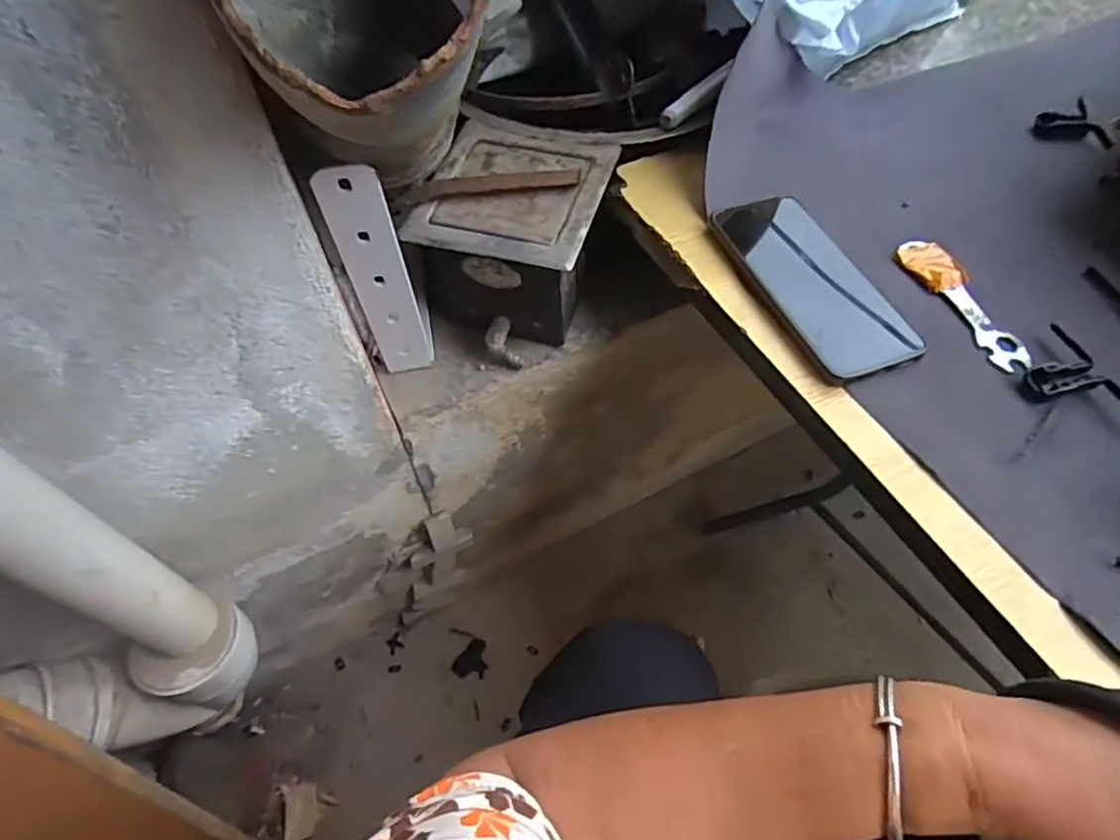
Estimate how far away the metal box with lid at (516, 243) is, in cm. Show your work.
Edge pixels: (525, 136), (471, 323)
True span across the view ≈ 16.3 cm
Span in pixels = √((525 − 471)² + (323 − 136)²) = 195 px
Focal length ≈ 620 px
Depth = focal length × true span ÷ span in pixels = 620 × 16.3 ÷ 195 = 51.8 cm
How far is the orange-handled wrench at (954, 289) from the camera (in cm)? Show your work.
Edge pixels: (909, 241), (1026, 370)
True span across the view ≈ 12.4 cm
Span in pixels = √((1026 − 909)² + (370 − 241)²) = 174 px
Depth = focal length × true span ÷ span in pixels = 620 × 12.4 ÷ 174 = 44.2 cm
